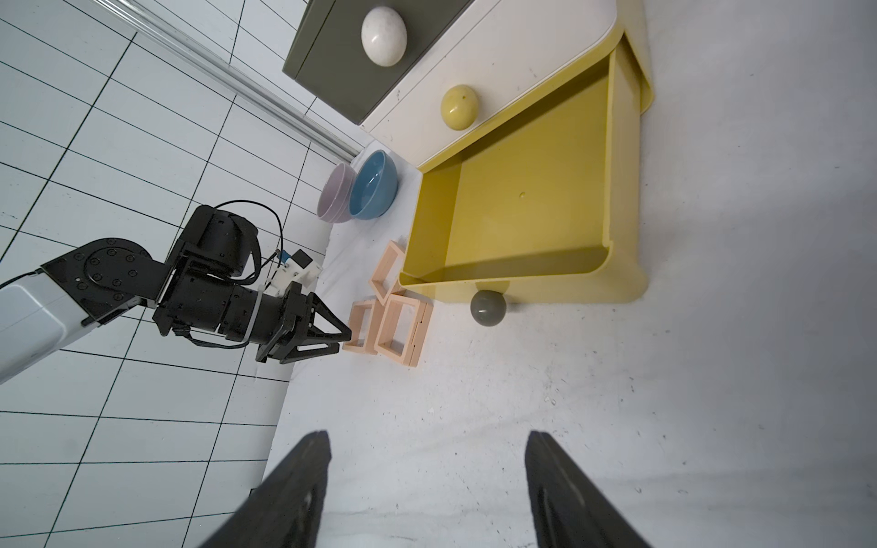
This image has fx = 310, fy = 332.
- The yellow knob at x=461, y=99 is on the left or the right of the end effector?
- right
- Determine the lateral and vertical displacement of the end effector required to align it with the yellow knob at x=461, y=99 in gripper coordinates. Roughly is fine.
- right by 0.02 metres and up by 0.09 metres
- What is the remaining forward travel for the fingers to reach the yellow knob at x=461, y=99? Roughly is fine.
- 0.19 metres
